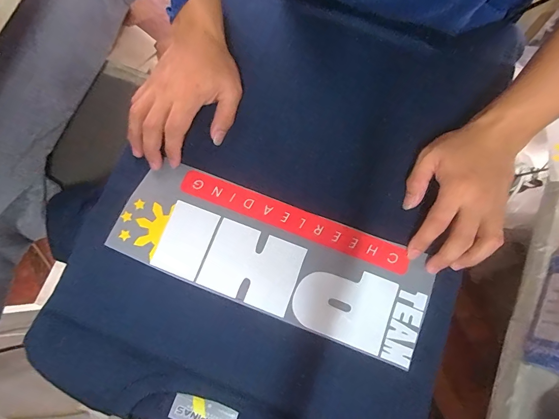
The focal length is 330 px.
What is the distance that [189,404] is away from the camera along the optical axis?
34.1 centimetres

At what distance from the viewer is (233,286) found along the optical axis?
34.8 cm

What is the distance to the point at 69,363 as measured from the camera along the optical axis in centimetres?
34.6

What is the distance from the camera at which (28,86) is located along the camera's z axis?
1.360ft

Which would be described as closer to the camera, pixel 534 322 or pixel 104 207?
pixel 104 207

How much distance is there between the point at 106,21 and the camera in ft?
1.578

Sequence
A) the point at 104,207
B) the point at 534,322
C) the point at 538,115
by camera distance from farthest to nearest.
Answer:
the point at 534,322, the point at 104,207, the point at 538,115

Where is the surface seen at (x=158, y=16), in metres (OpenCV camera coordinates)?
(-0.548, -0.877, 1.501)

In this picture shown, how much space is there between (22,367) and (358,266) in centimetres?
90.8

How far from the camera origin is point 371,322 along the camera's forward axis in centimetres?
34.0

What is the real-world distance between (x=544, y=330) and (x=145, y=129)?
1.818 ft

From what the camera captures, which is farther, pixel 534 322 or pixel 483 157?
pixel 534 322

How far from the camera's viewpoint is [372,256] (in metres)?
0.355

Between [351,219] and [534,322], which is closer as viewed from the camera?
[351,219]

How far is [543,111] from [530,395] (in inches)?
14.91

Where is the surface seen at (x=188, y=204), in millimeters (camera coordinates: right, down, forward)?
(-101, -6, 369)

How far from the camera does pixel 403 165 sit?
38.6cm

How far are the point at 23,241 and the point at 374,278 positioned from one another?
1.558 feet

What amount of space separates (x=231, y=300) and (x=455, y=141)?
0.288m

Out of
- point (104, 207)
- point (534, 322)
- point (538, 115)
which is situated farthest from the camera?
point (534, 322)

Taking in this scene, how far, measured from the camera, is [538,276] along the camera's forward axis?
48.3cm

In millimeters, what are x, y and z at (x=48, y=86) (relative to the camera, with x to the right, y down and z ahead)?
(-304, -162, 435)

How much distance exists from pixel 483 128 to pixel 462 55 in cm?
12.7
